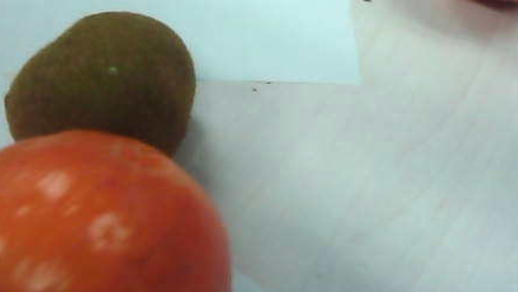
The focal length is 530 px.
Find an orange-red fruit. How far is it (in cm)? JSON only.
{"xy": [69, 272], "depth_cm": 10.5}
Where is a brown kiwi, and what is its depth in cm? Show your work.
Position in the image: (104, 82)
Opposite edges: (20, 70), (194, 88)
Apparent size = √((194 - 20)² + (88 - 70)²) = 175 px
Actual size ≈ 5.9 cm
Distance = focal length · actual size / apparent size = 530 · 5.9 / 175 = 17.9 cm
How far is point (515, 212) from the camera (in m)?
0.21
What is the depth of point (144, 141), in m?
0.18
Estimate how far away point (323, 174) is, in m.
0.22
